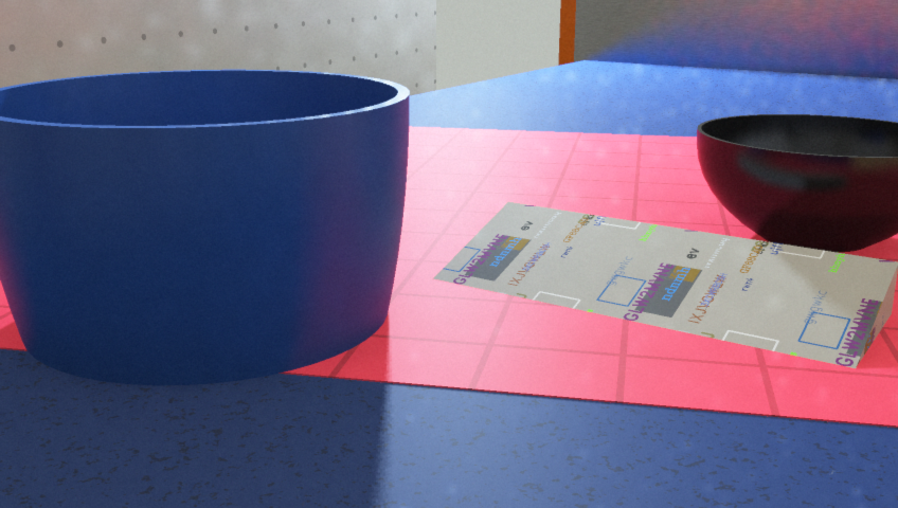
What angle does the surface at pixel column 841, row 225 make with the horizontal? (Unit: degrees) 50°
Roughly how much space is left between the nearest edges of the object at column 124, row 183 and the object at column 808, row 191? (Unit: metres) 0.119 m
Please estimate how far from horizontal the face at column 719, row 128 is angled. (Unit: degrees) 87°
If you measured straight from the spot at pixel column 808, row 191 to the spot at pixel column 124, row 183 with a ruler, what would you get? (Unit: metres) 0.216 m
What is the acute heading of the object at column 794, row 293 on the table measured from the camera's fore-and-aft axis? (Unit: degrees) 57°
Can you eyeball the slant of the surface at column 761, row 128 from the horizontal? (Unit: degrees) 85°
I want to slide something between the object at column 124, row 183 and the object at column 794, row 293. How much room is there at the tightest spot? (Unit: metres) 0.020 m
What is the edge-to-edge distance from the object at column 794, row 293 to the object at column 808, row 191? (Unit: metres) 0.030 m
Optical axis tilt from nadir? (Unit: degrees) 73°
